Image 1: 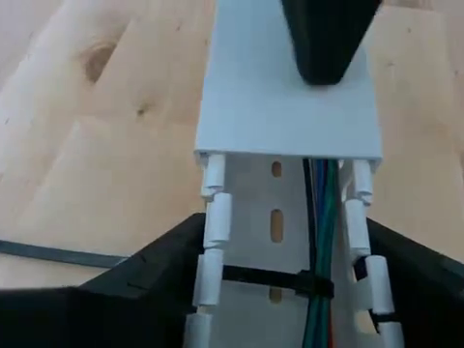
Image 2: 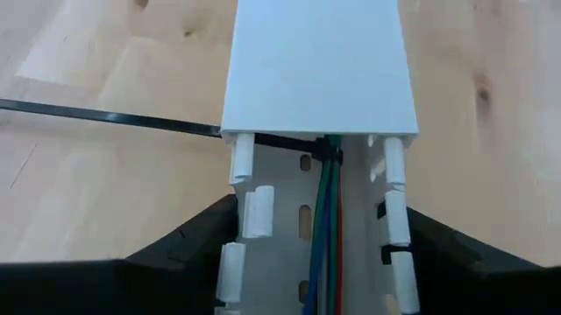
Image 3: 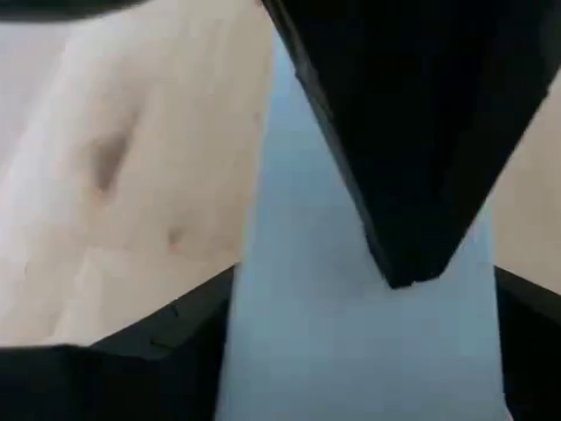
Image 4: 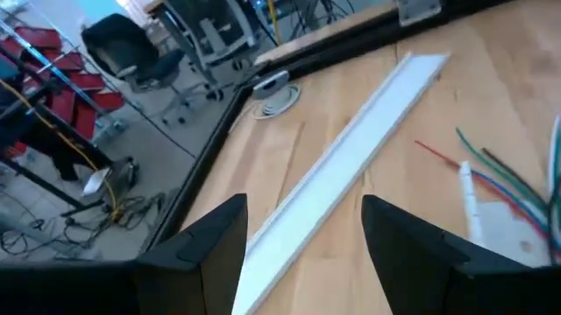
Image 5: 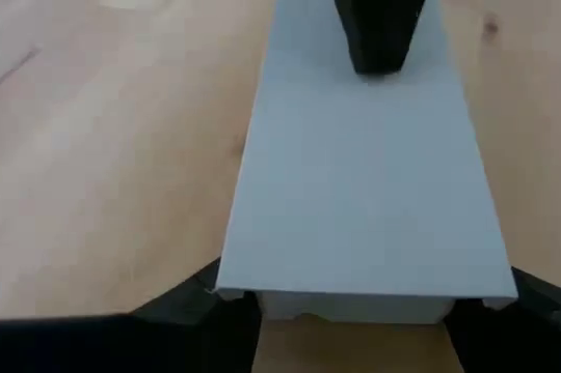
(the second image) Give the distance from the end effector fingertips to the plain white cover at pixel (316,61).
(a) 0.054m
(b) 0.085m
a

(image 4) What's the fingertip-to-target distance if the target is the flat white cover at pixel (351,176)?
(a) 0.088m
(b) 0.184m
b

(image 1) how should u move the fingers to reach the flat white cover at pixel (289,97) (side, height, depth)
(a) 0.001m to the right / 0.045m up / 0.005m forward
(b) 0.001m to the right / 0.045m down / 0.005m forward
a

